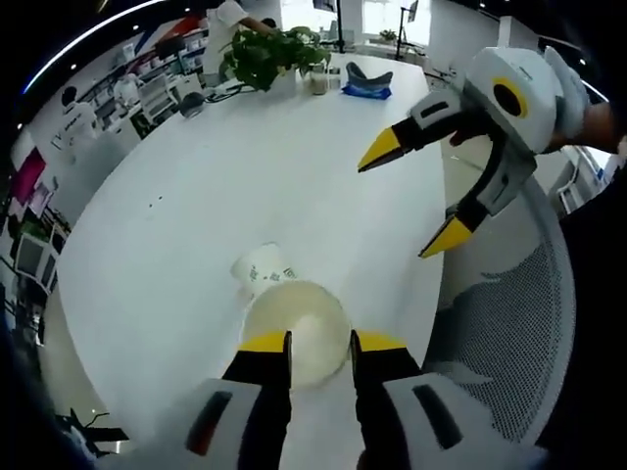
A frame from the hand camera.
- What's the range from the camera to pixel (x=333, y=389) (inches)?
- 7.8 inches
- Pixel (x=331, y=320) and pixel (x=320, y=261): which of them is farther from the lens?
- Pixel (x=320, y=261)
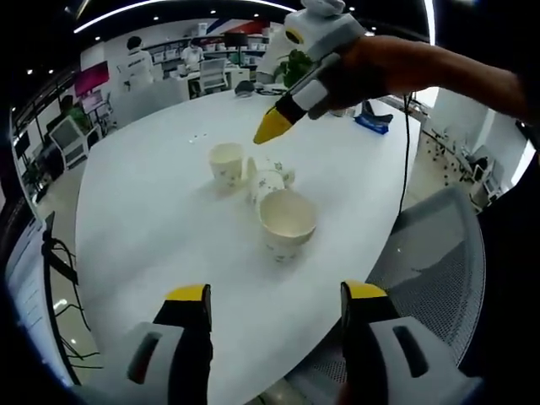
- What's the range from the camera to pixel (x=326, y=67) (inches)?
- 5.2 inches
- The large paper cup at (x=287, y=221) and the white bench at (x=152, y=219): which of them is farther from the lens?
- The white bench
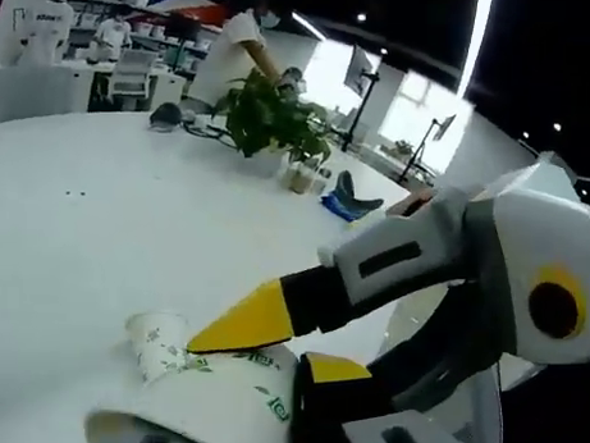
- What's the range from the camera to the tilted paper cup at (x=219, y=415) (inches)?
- 2.4 inches
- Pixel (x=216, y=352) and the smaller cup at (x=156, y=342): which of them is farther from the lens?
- The smaller cup at (x=156, y=342)
